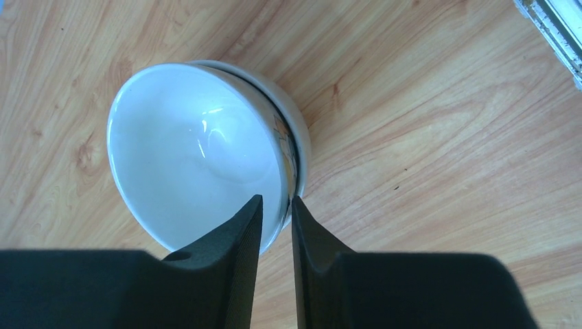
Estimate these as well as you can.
> Is the gap between the fingertips and the white bowl at x=197, y=150 smaller than 17 centimetres?
Yes
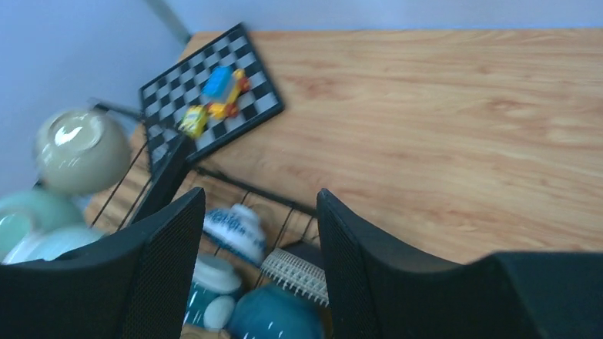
> Is the gap between the fingertips and the large white bowl at x=82, y=144 smaller than 40 centimetres?
Yes
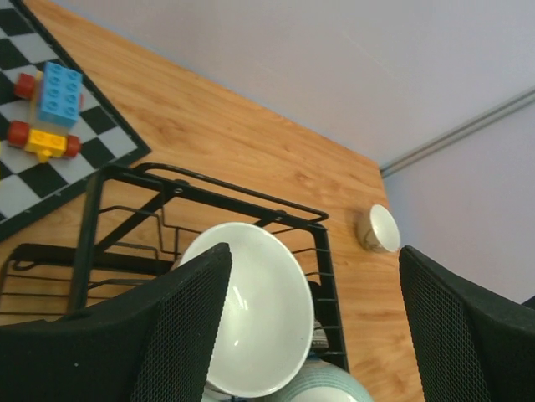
> Is the gap between the fingertips and the large white bowl at x=262, y=341 smaller than 40 centimetres?
Yes
